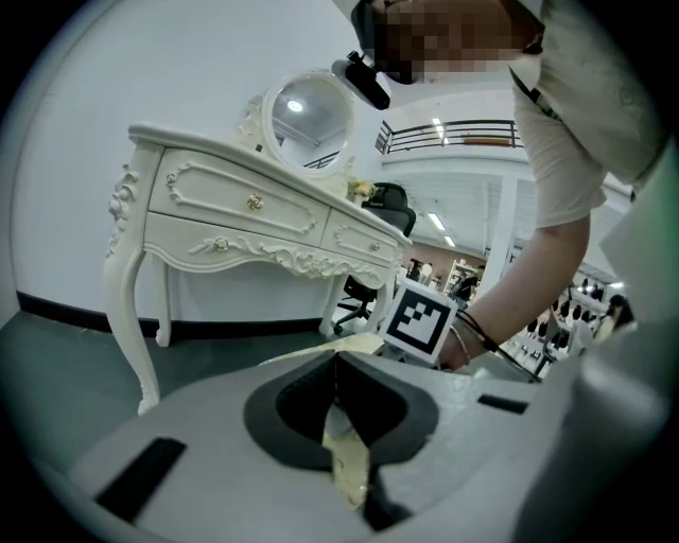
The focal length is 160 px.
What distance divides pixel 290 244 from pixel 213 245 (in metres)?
0.171

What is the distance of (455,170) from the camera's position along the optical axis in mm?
1990

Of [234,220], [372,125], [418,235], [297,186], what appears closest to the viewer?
[234,220]

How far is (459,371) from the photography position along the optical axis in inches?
6.25

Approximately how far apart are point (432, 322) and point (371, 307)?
134.8cm

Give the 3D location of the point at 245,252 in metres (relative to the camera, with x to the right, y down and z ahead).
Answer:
(-0.197, -0.038, 0.308)

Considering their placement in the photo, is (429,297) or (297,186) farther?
(297,186)

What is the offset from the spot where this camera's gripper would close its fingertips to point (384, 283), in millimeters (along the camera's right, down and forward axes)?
(205, 6, 619)

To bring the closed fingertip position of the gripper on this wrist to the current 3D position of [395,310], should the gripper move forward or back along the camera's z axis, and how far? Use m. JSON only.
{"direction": "forward", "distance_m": 0.046}

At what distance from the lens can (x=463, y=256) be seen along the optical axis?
518.2 cm

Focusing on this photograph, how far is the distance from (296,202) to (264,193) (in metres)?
0.079

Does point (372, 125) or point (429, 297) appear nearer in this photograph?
point (429, 297)

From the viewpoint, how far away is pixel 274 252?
0.353 metres

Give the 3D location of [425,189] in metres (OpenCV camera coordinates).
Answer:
(2.051, -1.936, 3.264)

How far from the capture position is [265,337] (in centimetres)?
85.4

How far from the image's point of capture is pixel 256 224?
30.6 centimetres

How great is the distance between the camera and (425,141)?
255.8 centimetres

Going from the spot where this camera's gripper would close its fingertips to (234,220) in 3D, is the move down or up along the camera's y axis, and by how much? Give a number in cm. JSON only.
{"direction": "up", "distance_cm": 15.3}

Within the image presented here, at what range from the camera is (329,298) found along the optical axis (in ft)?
3.474

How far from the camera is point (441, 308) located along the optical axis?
142 mm

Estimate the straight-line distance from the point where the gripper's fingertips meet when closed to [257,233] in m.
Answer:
0.309

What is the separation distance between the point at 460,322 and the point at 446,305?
0.203ft

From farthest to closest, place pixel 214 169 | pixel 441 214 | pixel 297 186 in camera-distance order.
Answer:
pixel 441 214 > pixel 297 186 > pixel 214 169

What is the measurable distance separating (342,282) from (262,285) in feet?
1.582

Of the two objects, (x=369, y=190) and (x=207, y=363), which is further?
(x=369, y=190)

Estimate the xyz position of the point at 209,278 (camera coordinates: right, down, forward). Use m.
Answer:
(-0.584, 0.033, 0.605)

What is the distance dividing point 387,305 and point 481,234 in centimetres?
540.1
